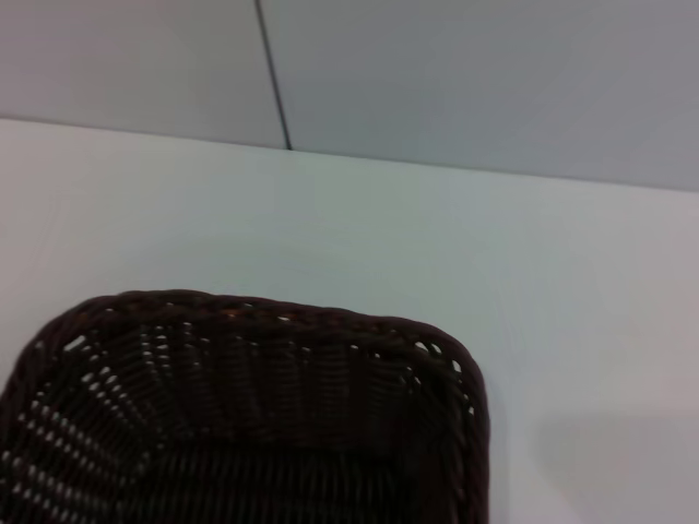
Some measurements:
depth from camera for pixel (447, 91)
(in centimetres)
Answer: The depth is 41.5cm.
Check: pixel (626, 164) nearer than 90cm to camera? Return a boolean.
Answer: True
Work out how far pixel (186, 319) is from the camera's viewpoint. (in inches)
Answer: 11.7in.
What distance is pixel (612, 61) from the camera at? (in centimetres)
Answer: It's roughly 37.3cm from the lens.
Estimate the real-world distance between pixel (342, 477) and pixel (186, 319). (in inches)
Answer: The distance is about 4.6in.
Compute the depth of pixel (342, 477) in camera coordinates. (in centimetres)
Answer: Estimated at 33.8cm.
